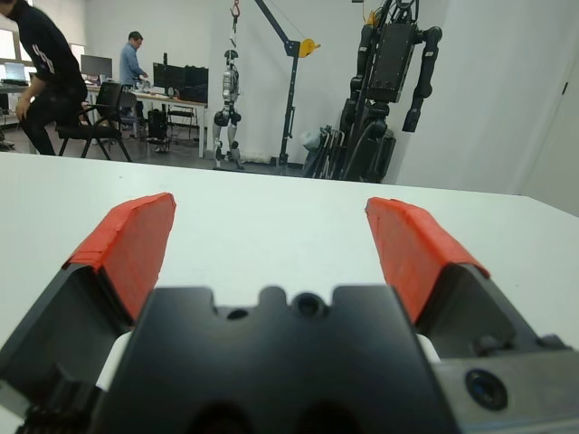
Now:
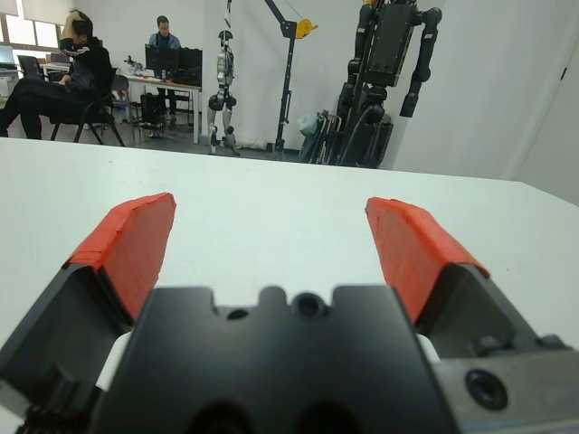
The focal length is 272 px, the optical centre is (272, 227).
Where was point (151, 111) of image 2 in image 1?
[158, 127]
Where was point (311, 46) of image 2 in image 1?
[314, 64]
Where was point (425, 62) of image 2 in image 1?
[426, 79]
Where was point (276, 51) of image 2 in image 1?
[280, 69]
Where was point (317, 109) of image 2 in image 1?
[321, 125]
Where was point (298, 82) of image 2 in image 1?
[301, 99]
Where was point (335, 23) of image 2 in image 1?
[337, 42]
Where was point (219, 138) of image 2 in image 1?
[224, 153]
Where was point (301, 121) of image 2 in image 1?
[305, 136]
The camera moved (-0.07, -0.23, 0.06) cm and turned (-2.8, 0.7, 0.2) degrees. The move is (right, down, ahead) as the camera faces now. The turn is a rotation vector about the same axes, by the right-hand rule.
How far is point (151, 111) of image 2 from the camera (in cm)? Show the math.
Match in image 1: (158, 127)
Lens distortion: small
Without the rotation = (158, 127) rotated by (2.8, -0.7, -0.2) degrees = (151, 111)
Disparity in x = 151 - 151 = 0 px, too small to triangulate
Depth by eye ≈ 390.1 cm
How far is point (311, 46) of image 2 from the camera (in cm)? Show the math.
Match in image 1: (314, 64)
Lens distortion: small
Without the rotation = (314, 64) rotated by (2.8, -0.7, -0.2) degrees = (311, 46)
Disparity in x = 311 - 311 = 0 px, too small to triangulate
Depth by eye ≈ 350.9 cm
